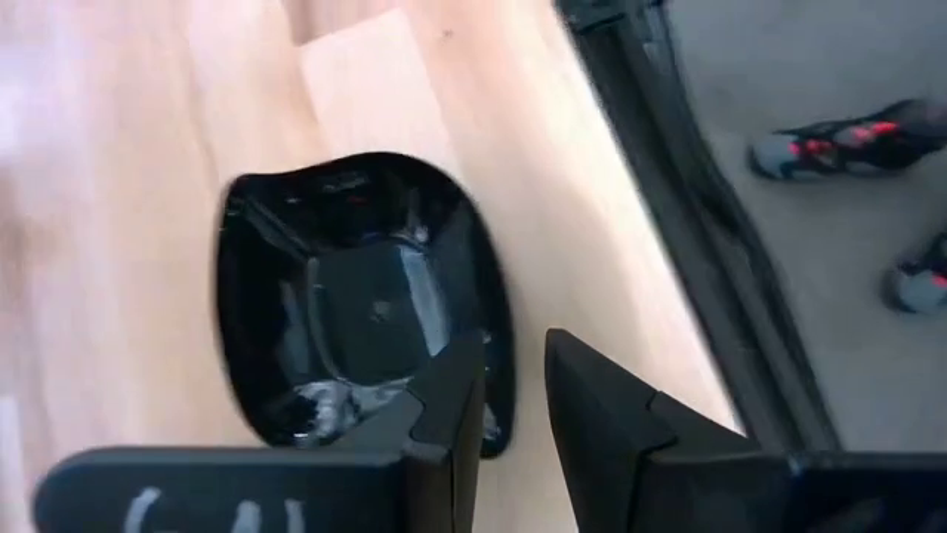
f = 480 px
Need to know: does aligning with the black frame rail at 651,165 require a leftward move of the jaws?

No

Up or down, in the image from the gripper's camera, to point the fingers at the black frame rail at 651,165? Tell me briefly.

In the picture, up.

